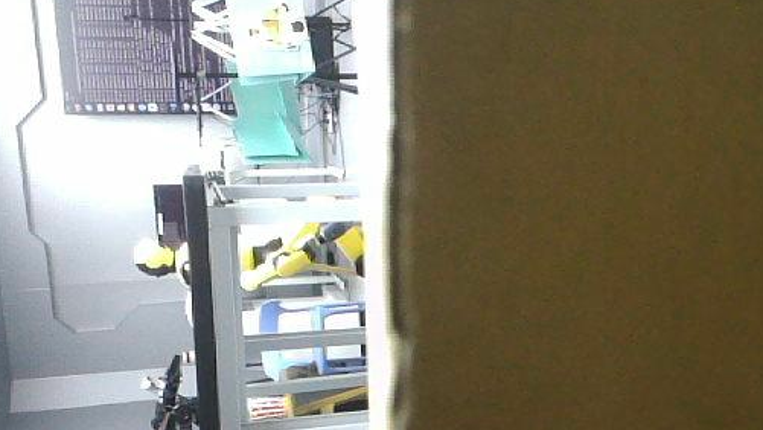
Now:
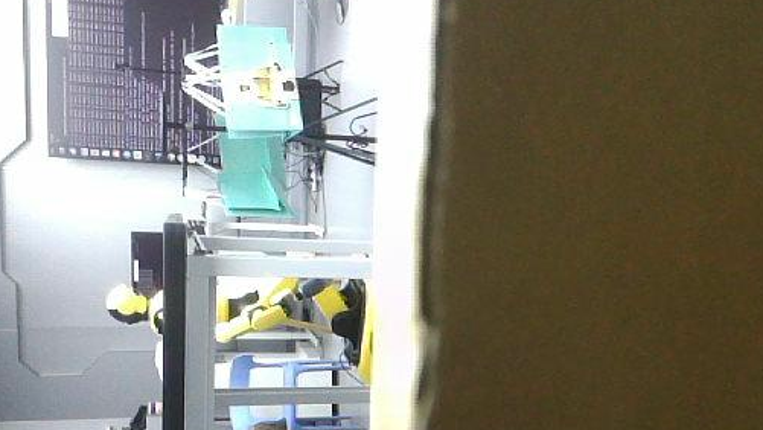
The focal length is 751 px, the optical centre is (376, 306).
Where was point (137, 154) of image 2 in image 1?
[152, 107]
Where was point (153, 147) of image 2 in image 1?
[167, 98]
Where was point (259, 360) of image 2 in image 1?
[286, 305]
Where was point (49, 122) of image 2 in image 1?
[63, 80]
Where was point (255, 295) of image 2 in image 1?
[278, 241]
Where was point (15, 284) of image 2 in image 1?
[44, 243]
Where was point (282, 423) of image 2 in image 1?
[313, 365]
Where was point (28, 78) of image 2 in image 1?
[38, 35]
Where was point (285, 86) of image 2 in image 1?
[294, 26]
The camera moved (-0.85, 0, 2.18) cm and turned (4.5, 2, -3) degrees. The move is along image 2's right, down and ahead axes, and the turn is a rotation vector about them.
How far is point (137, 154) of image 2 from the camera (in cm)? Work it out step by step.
In image 1: (152, 107)
Lens distortion: small
Without the rotation = (152, 107) rotated by (-4.5, -2, 3) degrees = (137, 155)
Shift in y = 155 − 154 = 1 px, too small to triangulate
Estimated depth ≈ 414.0 cm
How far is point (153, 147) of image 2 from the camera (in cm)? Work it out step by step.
In image 1: (167, 98)
Lens distortion: small
Without the rotation = (167, 98) rotated by (-4.5, -2, 3) degrees = (152, 147)
Shift in x = 152 − 153 = -1 px, too small to triangulate
Estimated depth ≈ 417.0 cm
